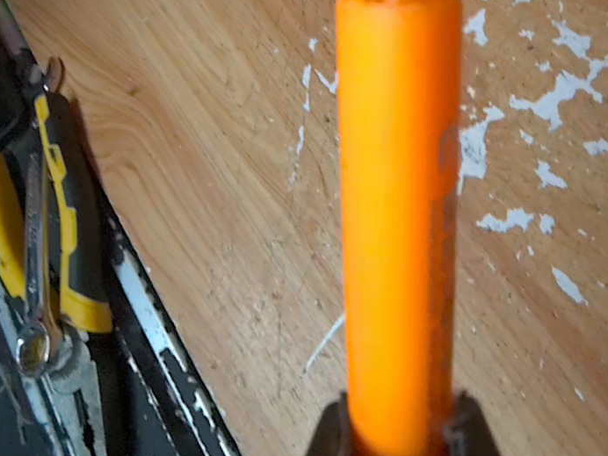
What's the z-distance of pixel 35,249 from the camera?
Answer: 31.2 cm.
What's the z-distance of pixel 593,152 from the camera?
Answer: 22.5 cm.
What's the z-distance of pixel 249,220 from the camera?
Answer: 28.6 cm.
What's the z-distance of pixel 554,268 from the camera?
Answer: 22.5 cm.
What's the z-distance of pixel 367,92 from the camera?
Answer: 6.2 cm.
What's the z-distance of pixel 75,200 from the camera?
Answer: 31.4 cm.
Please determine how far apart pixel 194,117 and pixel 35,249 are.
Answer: 9.1 cm.
